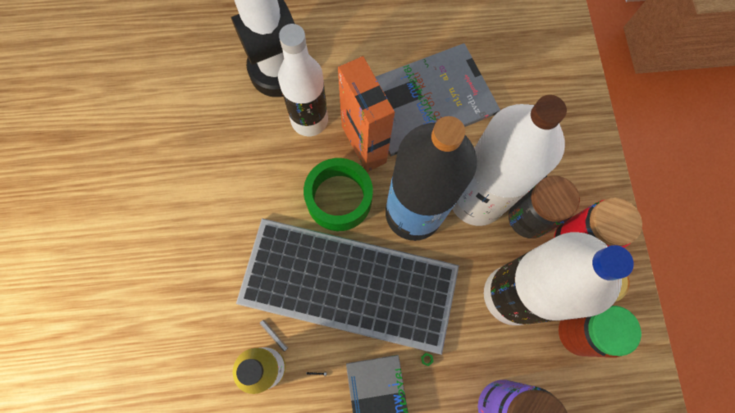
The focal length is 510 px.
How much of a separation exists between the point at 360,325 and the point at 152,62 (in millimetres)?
545

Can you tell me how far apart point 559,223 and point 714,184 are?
1.451 metres

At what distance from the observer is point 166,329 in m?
0.733

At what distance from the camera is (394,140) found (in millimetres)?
802

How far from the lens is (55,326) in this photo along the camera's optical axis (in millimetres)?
730

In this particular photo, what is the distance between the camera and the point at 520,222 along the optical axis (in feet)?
2.421

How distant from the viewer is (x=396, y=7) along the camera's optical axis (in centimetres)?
88.0

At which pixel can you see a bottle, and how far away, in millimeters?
(429, 177), 530 millimeters

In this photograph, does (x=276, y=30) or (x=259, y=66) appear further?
(x=259, y=66)

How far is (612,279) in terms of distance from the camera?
45.7 centimetres

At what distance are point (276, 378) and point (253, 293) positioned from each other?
131mm

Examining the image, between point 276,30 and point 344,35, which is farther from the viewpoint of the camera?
point 344,35

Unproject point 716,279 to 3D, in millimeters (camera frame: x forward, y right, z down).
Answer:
(1692, 1153, 243)

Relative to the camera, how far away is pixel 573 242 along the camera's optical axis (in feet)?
1.691

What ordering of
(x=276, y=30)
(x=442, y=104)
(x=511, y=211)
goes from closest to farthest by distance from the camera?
(x=276, y=30) < (x=511, y=211) < (x=442, y=104)

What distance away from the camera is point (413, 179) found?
0.543 m

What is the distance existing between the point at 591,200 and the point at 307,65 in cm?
48.1

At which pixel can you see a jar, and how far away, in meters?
(544, 207), 0.669 meters

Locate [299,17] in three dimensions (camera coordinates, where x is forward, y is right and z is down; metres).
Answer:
(0.871, -0.116, -0.322)

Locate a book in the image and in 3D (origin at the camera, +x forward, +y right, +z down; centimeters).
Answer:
(436,93), at (82.5, 11.2, -18.3)
